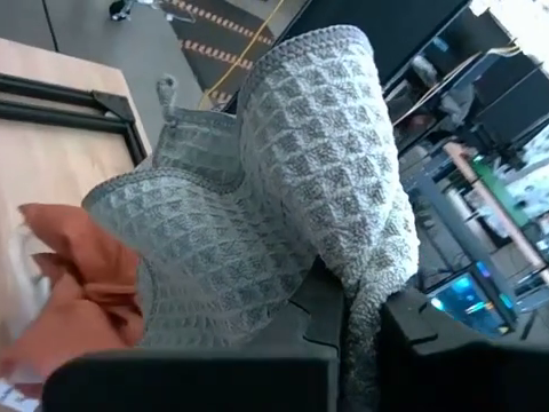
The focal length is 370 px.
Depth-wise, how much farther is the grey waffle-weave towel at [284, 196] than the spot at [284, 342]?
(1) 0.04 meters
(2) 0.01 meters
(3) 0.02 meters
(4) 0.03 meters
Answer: 1
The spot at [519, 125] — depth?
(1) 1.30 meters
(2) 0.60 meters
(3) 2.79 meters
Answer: 3
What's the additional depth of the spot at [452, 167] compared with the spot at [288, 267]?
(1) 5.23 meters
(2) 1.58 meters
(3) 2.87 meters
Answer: 3
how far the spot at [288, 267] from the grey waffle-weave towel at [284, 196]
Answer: 0.02 meters
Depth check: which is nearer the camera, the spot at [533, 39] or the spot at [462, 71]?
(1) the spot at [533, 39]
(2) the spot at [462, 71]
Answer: 2
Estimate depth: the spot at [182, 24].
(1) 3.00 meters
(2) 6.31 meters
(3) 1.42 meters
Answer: 1
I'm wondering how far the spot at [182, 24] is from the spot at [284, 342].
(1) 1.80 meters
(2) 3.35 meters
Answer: 2
